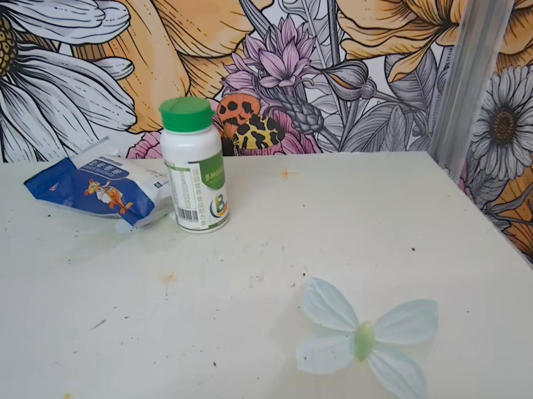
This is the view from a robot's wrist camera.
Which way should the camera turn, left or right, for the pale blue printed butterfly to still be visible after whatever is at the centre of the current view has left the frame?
right
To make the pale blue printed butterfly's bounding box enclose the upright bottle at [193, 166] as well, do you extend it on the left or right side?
left
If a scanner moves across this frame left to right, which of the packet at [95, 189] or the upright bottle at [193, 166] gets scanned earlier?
the packet
